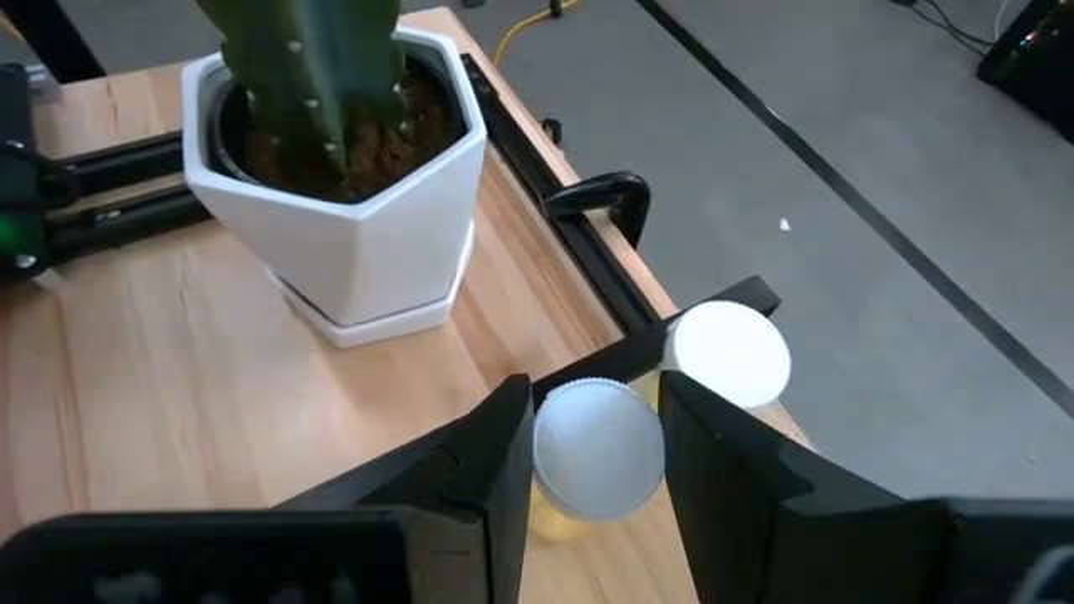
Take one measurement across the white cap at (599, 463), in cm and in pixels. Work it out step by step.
True span ~ 2.5 cm
Endpoints: (599, 380), (599, 520)
Span in the image = 520 - 380 = 140 px
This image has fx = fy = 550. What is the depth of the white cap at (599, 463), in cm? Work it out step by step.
Distance = focal length * true span / span in the image = 550 * 2.5 / 140 = 9.8 cm
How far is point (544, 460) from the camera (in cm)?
10.0
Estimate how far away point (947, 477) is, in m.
1.20
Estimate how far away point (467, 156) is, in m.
0.25
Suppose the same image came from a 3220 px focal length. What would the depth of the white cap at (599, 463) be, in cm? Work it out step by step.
Distance = focal length * true span / span in the image = 3220 * 2.5 / 140 = 57.5 cm
